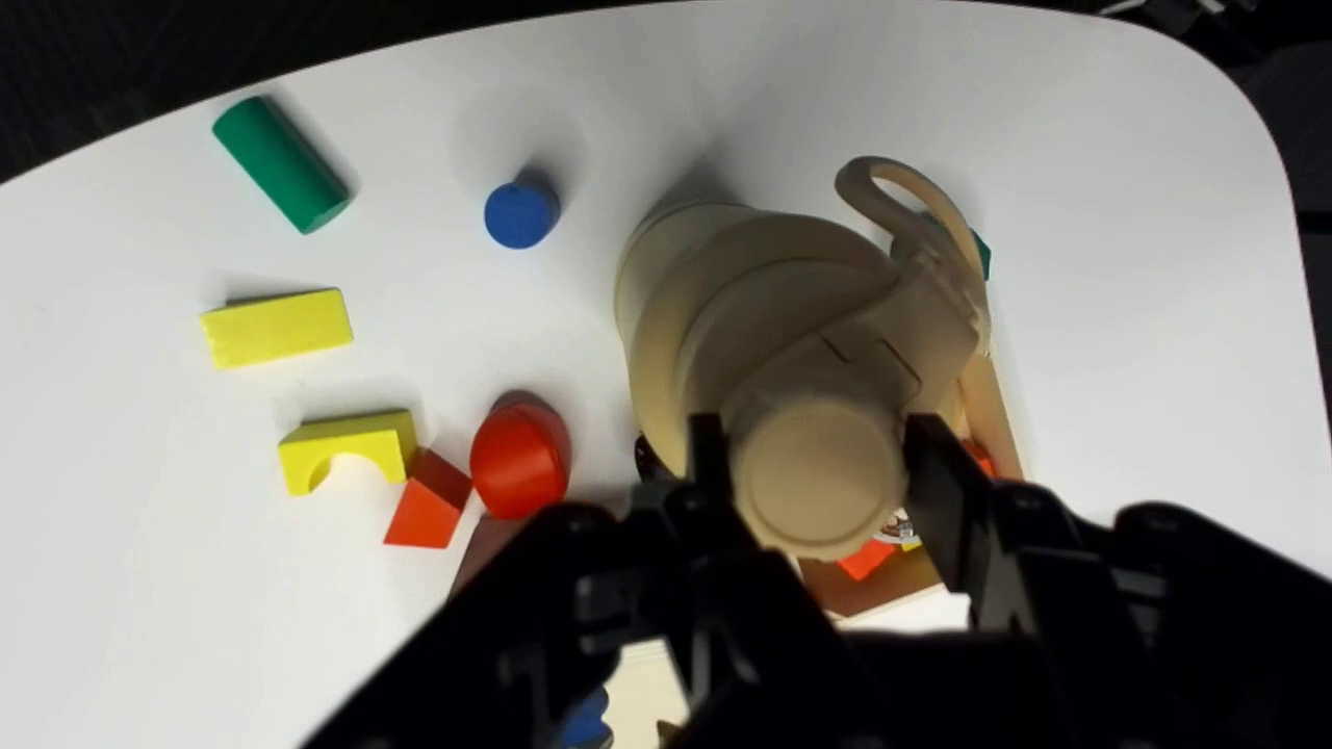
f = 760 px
If the camera had to face the green toy cylinder near (x=256, y=133) squarely, which way would it rotate, right or left?
Answer:
left
Would pulling the green toy cylinder near (x=256, y=133) to the right bring it closer to the centre of the photo?
Answer:
yes
